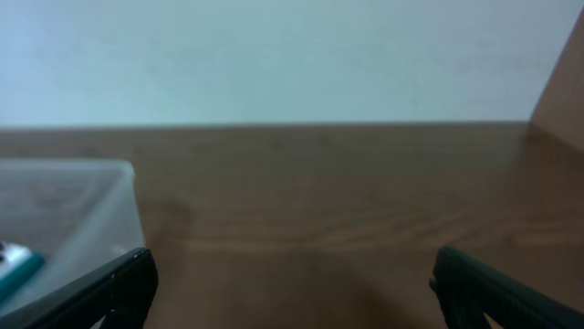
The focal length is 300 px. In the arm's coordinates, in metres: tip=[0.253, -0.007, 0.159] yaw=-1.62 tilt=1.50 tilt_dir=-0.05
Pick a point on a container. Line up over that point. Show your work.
Container: at (69, 217)
Spot straight below the gripper: below the image
Error right in the image: about -0.266 m
Error up in the image: about 0.207 m
Image right, in the arm's axes = (cos(yaw), sin(yaw)) = (cos(-1.62), sin(-1.62)) = (-0.049, -0.999)
Image up, in the arm's axes = (-sin(yaw), cos(yaw)) = (0.999, -0.049)
Move = error right * image right + error up * image up = -0.266 * (-0.049, -0.999) + 0.207 * (0.999, -0.049) = (0.220, 0.256) m
Target = tip + move = (0.253, -0.007) + (0.220, 0.256) = (0.473, 0.249) m
Distance to move = sqrt(0.220^2 + 0.256^2) = 0.338 m
Lined up before moving (within 0.02 m)? 0.338 >= 0.02, so no
